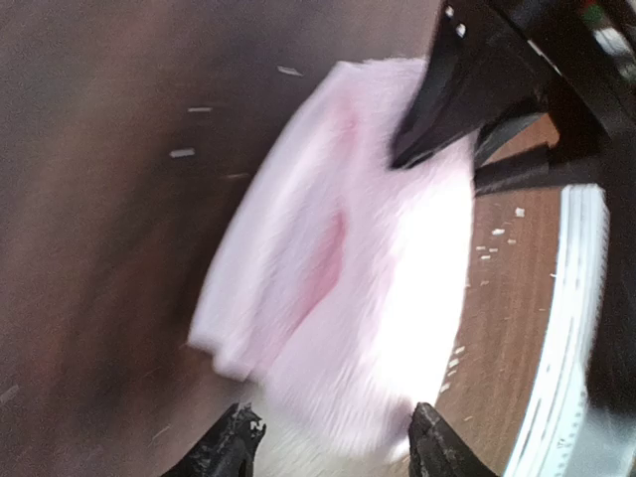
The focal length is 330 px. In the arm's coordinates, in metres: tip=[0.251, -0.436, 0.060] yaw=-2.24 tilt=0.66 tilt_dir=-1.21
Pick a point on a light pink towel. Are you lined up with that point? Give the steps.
Light pink towel: at (332, 298)
Spot straight below the gripper: (330, 421)
Gap right in the picture ≈ 0.003 m
Gap up in the picture ≈ 0.038 m
Picture right, in the arm's axes = (cos(yaw), sin(yaw)) = (cos(-2.24), sin(-2.24)) = (-0.620, -0.784)
Picture up, in the arm's axes = (-sin(yaw), cos(yaw)) = (0.784, -0.620)
Move = gap right × picture right + gap up × picture up = 0.003 × (-0.620, -0.784) + 0.038 × (0.784, -0.620) = (0.028, -0.026) m
Goal = tip + move = (0.251, -0.436) + (0.028, -0.026) = (0.279, -0.462) m
Length of the move = √(0.028² + (-0.026)²) = 0.038 m
Lined up (within 0.02 m)? 0.038 ≥ 0.02, so no
